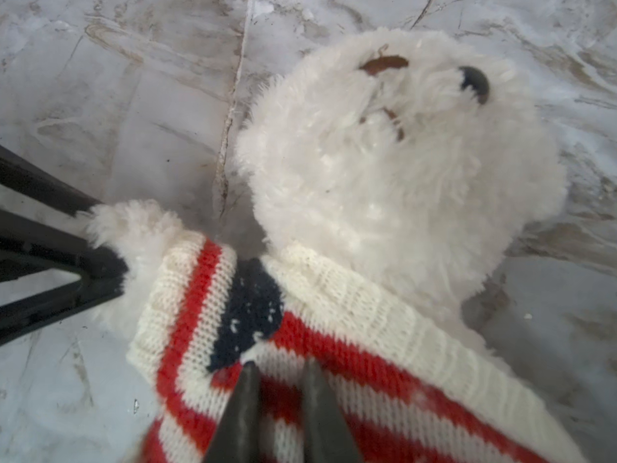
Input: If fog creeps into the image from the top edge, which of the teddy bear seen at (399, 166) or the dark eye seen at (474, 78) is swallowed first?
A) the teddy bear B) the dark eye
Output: B
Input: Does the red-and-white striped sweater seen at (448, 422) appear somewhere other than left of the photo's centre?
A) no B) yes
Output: B
